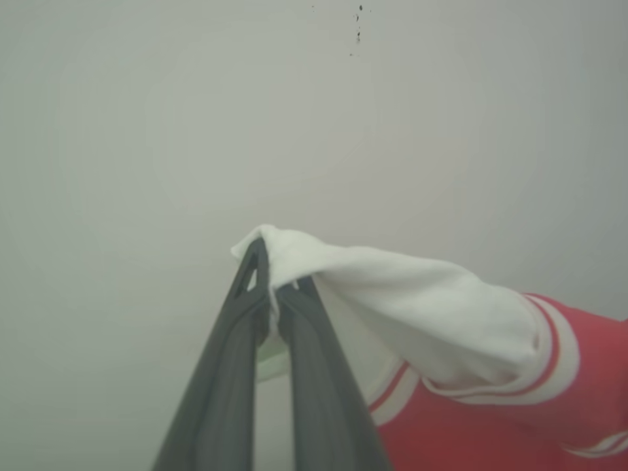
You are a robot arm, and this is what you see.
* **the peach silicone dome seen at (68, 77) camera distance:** peach silicone dome not found
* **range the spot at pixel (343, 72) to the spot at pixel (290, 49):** 6.4 cm
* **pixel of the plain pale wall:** (64, 130)
